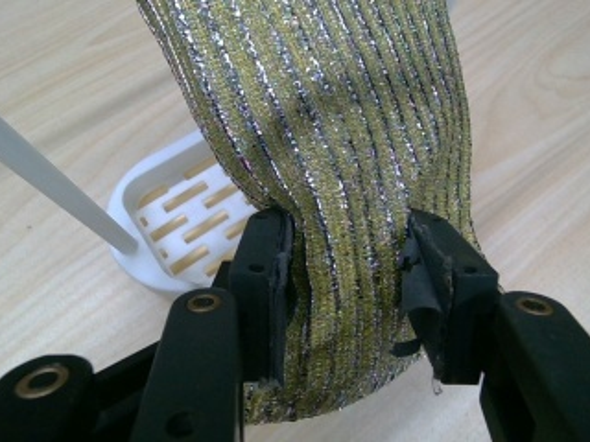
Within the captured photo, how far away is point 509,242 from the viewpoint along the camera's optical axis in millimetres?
194

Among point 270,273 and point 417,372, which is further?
point 417,372

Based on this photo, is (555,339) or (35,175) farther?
(35,175)

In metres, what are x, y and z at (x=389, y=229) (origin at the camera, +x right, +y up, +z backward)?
(0.023, -0.002, -0.095)

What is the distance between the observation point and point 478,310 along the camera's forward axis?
0.242ft

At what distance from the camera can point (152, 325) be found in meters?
0.177

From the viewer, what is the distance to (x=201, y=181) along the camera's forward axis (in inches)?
7.38

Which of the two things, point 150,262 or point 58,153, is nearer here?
point 150,262

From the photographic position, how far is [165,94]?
0.220 meters

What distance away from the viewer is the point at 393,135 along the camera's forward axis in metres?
0.096

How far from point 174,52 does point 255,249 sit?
0.046 metres

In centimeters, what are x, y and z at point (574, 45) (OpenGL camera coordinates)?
(17.4, 11.0, -24.0)

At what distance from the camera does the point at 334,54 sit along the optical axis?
9.1 cm

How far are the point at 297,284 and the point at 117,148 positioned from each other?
0.154 metres

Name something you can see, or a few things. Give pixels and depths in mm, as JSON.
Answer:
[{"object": "gold striped cloth", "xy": [334, 139], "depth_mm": 91}]

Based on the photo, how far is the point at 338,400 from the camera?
0.099m

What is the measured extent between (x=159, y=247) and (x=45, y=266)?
0.186ft

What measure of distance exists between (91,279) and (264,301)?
5.48 inches
